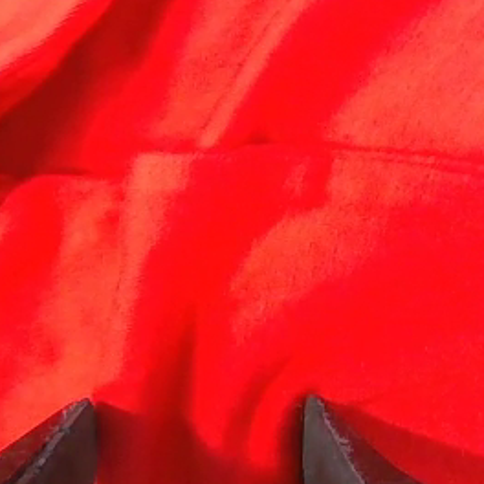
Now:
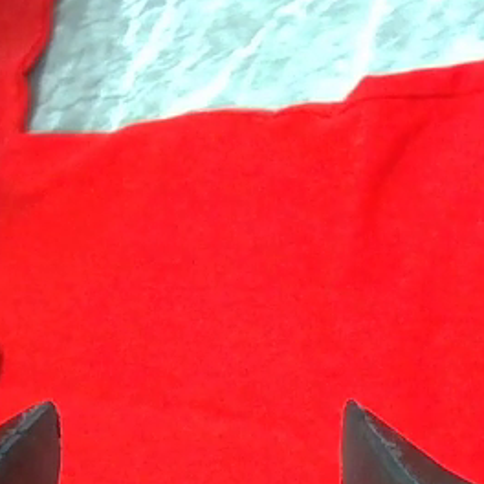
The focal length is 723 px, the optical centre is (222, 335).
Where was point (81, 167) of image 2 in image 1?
out of view
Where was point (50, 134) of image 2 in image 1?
out of view
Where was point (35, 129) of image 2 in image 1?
out of view
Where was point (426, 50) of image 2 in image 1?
out of view
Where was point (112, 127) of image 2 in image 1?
out of view
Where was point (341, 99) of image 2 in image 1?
out of view
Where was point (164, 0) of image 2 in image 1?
out of view
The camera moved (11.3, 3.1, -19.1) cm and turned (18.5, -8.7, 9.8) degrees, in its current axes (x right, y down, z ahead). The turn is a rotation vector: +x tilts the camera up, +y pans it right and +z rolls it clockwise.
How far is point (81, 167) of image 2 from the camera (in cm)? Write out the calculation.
Same point in image 1: out of view, so can't triangulate
Estimated depth: about 33.3 cm
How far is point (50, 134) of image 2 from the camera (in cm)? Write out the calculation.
Same point in image 1: out of view, so can't triangulate
Estimated depth: about 34.4 cm
